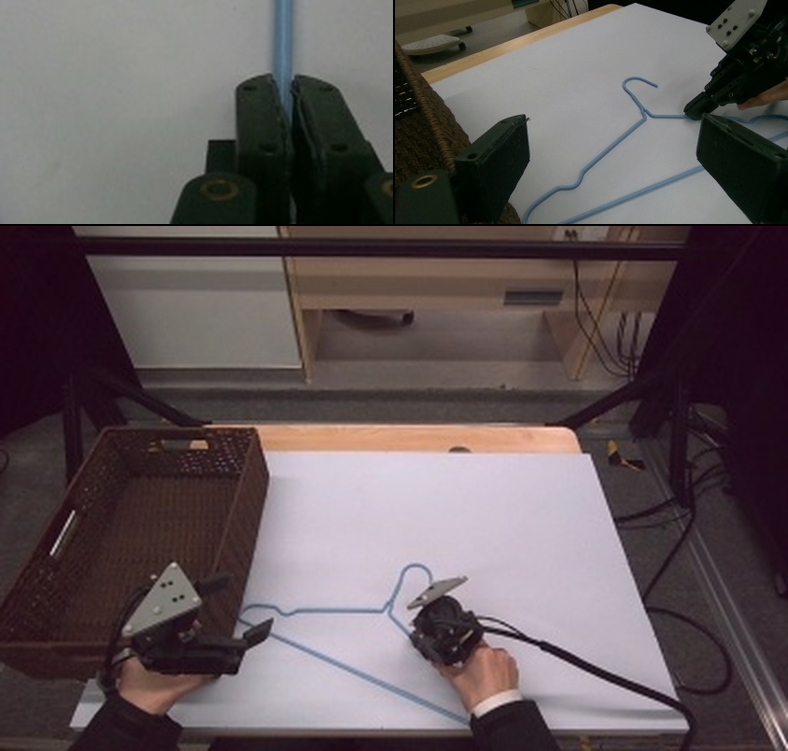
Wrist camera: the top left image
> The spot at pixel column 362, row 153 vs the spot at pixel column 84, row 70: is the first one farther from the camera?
no
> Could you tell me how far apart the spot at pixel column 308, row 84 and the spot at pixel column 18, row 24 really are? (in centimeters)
8.0
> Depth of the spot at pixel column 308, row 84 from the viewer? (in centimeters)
9.1
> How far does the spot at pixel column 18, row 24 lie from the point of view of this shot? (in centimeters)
12.8
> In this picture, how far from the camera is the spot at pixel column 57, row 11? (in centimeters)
12.6
